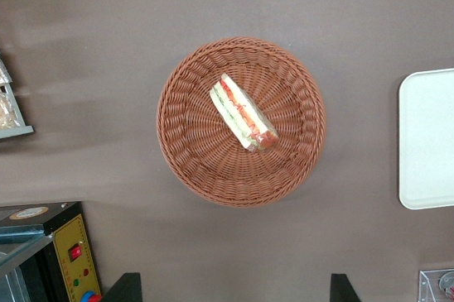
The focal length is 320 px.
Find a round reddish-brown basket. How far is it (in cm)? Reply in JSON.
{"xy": [194, 151], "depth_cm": 60.9}
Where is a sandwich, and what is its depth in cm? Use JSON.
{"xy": [243, 112], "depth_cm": 49.9}
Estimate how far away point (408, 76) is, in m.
0.582
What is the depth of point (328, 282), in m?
0.698
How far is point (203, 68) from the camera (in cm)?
55.5
